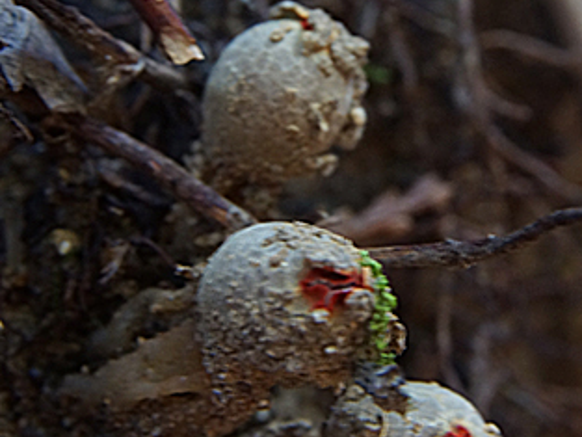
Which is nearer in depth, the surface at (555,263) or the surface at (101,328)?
The closer one is the surface at (101,328).
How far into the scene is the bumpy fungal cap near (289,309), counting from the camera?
Its depth is about 0.103 m.
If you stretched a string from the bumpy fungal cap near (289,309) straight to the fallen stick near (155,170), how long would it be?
About 0.020 m.
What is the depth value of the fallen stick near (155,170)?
About 0.118 m.
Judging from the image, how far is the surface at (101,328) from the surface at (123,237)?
I'd say 0.007 m.
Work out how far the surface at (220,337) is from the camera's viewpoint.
About 0.106 m from the camera.
